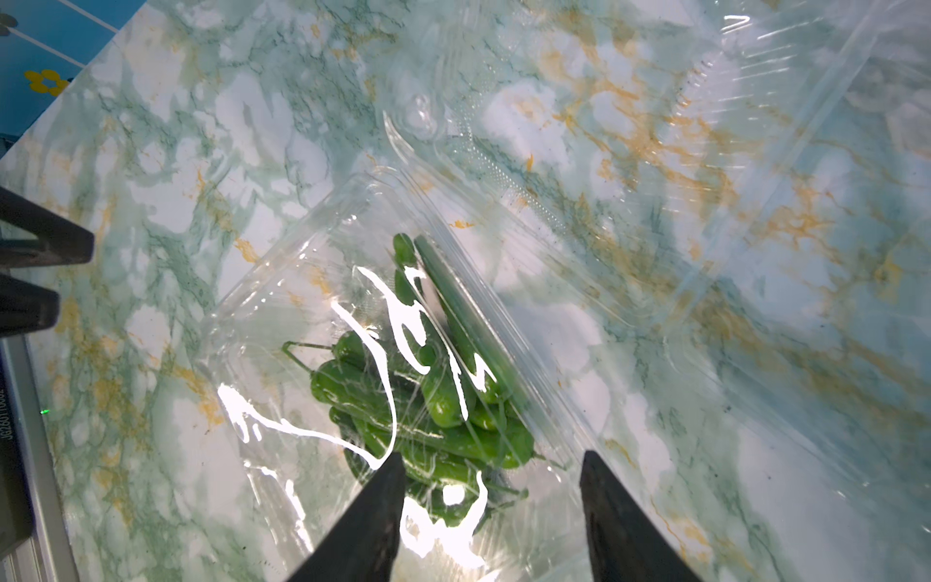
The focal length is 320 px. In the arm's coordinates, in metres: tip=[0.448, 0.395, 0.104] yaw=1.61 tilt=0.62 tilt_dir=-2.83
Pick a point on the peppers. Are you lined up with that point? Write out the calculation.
Peppers: at (444, 398)
Where the gripper would land, going straight down: (505, 421)
Error right in the image ~ -0.027 m
Error up in the image ~ 0.010 m
Image right, in the arm's axes = (cos(yaw), sin(yaw)) = (cos(1.61), sin(1.61)) = (-0.039, 0.999)
Image up, in the arm's axes = (-sin(yaw), cos(yaw)) = (-0.999, -0.039)
Move = error right * image right + error up * image up = -0.027 * (-0.039, 0.999) + 0.010 * (-0.999, -0.039) = (-0.009, -0.027) m
Goal = tip + move = (0.448, 0.395) + (-0.009, -0.027) = (0.439, 0.368) m
Distance to move = sqrt((-0.009)**2 + (-0.027)**2) = 0.028 m
Lined up (within 0.02 m)? 0.028 >= 0.02, so no
